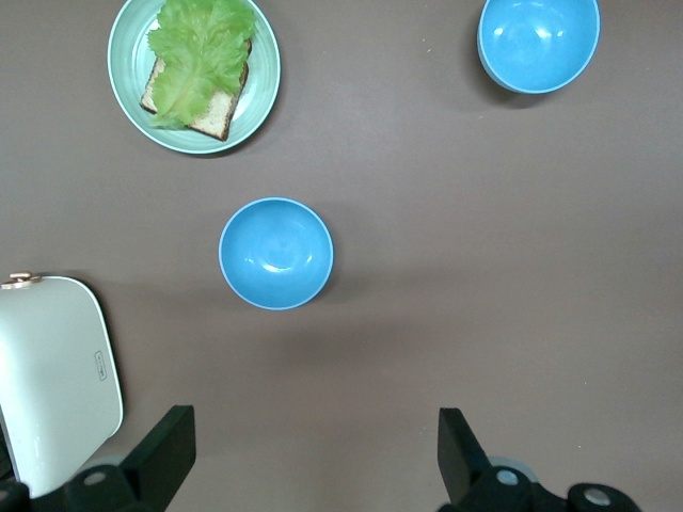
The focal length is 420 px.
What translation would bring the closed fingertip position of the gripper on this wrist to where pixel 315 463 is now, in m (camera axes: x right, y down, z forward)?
(-0.032, 0.228, 0.424)

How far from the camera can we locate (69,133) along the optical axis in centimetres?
51.0

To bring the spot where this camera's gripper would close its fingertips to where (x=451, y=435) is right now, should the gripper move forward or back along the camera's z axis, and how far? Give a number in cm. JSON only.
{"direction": "back", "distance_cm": 3.5}

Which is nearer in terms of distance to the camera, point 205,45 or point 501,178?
point 205,45

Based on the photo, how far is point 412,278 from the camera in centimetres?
54.7

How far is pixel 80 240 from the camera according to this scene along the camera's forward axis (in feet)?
1.744

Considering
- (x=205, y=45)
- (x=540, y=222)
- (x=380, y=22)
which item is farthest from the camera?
(x=540, y=222)

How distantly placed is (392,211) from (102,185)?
36.9 cm

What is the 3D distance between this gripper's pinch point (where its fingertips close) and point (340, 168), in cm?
40.1

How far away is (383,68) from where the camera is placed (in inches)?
19.86

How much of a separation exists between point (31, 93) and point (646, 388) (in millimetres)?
899

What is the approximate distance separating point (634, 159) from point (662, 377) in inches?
12.09

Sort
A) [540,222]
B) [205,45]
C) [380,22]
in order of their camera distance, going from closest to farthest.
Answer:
[205,45] → [380,22] → [540,222]

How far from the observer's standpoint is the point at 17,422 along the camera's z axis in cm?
39.8

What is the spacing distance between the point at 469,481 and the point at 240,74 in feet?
1.582

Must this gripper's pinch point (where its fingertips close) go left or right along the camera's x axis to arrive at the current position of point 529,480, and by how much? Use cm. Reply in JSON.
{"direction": "right", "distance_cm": 5.6}

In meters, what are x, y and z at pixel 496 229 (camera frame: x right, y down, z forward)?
(0.198, -0.040, 0.539)

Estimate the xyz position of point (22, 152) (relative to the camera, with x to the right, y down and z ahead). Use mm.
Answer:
(-402, -136, 512)

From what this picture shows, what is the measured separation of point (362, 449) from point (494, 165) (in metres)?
0.428

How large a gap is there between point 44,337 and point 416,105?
495 millimetres

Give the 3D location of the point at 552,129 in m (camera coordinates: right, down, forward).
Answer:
(0.262, -0.166, 0.519)

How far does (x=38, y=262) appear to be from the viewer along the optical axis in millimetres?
535

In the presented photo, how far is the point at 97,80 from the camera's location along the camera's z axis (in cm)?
50.1

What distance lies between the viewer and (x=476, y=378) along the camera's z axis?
0.571 m

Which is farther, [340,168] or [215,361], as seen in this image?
[215,361]

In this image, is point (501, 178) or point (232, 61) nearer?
point (232, 61)

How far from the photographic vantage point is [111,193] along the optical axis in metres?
0.523
